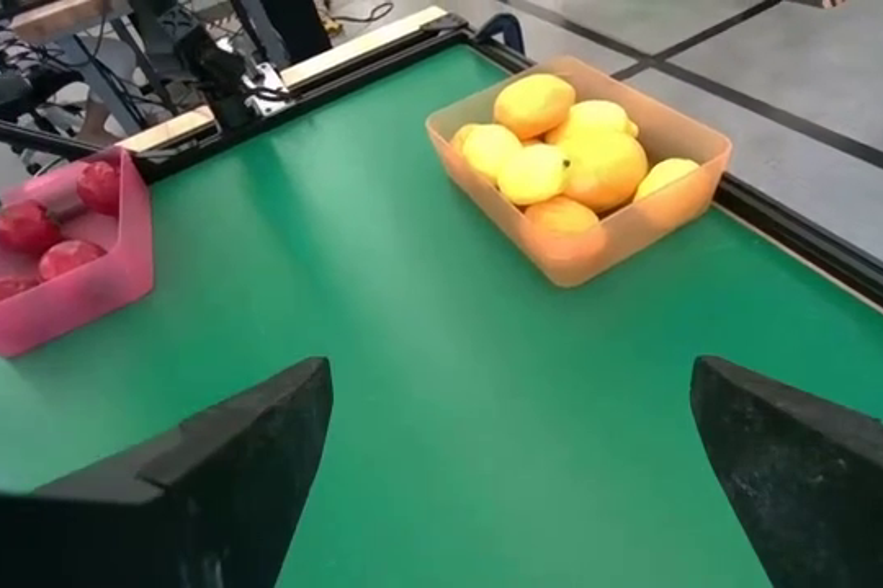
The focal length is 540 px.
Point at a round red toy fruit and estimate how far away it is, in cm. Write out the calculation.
Pixel: (100, 178)
Endpoints: (98, 162), (98, 211)
Span in pixels = 211 - 162 = 49 px
Real span ≈ 6.3 cm
Distance = focal length × real span / span in pixels = 540 × 6.3 / 49 = 69.4 cm
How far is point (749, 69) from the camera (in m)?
2.172
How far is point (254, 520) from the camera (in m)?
0.078
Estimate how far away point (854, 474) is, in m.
0.067
